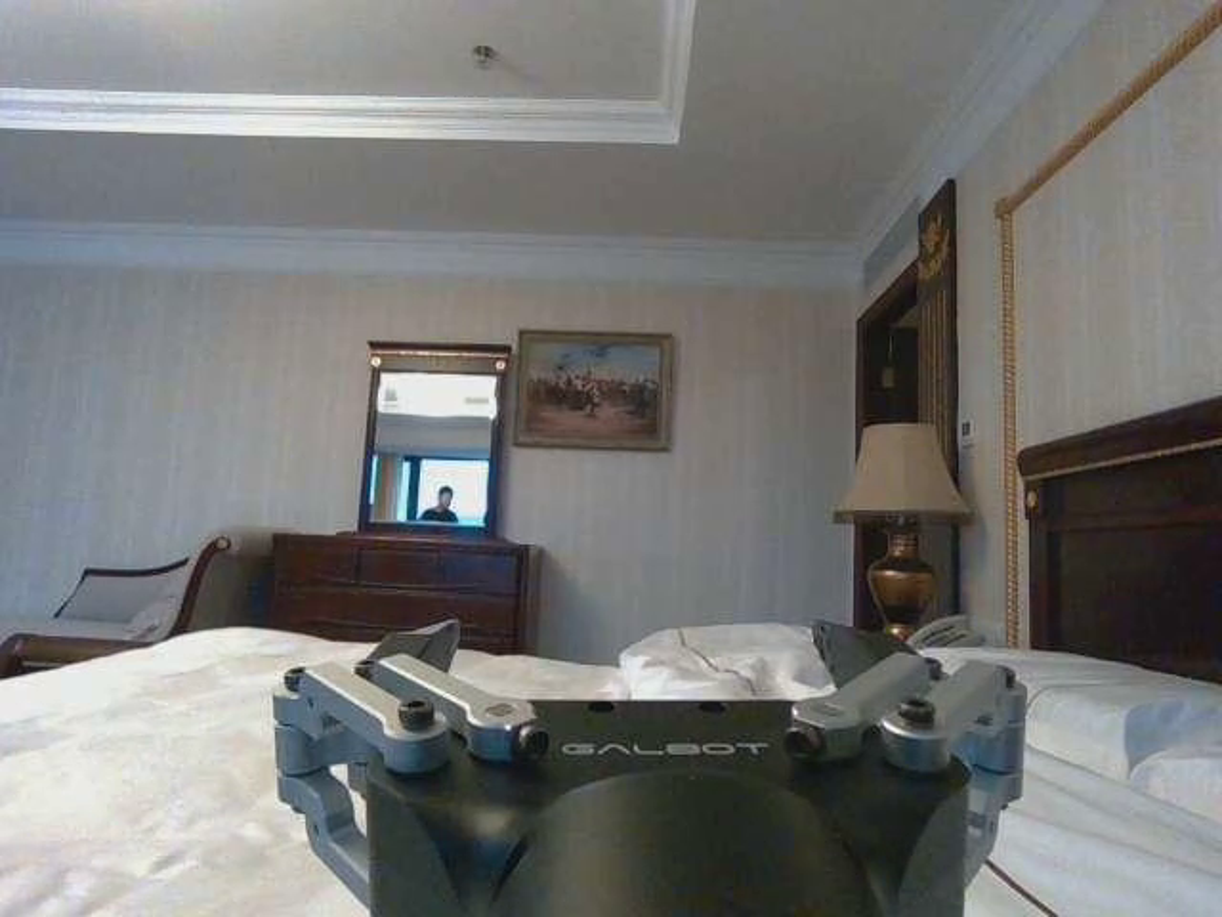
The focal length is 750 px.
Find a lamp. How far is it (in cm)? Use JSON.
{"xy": [902, 488], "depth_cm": 227.4}
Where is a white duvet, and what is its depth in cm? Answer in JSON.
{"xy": [138, 772], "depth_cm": 74.3}
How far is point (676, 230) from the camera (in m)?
3.729
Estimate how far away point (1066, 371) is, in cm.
190.1
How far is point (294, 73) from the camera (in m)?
2.775
